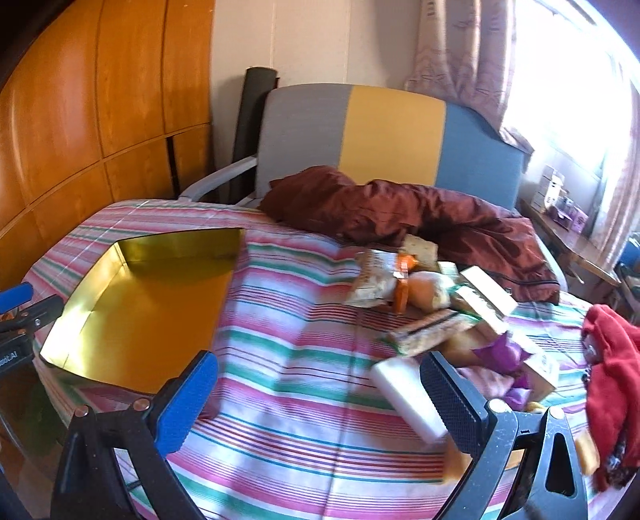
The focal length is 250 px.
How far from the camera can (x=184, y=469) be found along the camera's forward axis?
0.14 meters

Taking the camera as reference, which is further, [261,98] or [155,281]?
[261,98]

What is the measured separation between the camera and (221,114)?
3.765ft

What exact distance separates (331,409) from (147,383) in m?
0.20

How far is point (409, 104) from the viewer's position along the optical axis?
719mm

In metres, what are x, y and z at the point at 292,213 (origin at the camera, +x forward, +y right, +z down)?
(0.432, -0.048, -0.118)

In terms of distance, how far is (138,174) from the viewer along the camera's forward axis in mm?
835

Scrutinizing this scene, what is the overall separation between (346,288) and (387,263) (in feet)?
0.24

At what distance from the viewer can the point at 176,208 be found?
1.801ft

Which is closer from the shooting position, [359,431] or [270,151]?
[359,431]

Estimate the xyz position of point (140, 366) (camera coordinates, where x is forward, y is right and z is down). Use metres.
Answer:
(0.221, -0.212, 0.104)

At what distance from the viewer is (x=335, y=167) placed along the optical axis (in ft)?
2.97

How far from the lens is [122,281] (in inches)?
12.97

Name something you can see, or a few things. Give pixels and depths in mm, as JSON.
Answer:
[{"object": "green bar packet", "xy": [432, 332], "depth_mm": 238}, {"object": "maroon jacket", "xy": [399, 211], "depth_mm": 388}, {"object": "flat box", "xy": [488, 287], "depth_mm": 295}, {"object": "purple wrapper", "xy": [504, 352], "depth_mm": 196}, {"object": "tray", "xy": [140, 311], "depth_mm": 284}, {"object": "wrapped bun", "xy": [428, 287], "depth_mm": 289}]

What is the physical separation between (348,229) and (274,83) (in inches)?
41.85

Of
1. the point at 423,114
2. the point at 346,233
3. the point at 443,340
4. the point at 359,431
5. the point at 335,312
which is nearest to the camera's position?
the point at 359,431

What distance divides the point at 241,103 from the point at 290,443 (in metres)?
1.32

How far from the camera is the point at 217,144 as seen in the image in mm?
1275
